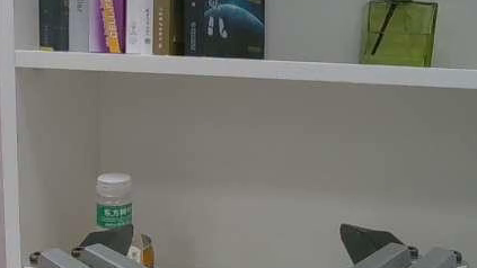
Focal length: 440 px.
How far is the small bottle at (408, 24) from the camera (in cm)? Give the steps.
True span ~ 8.7 cm
Edge pixels: (367, 20), (434, 27)
Span in the image = sqrt((434 - 367)**2 + (27 - 20)**2) = 67 px
Depth = focal length * true span / span in the image = 440 * 8.7 / 67 = 57.1 cm
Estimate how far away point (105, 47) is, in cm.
50.1
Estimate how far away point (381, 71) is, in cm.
40.1
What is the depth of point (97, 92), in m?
0.67
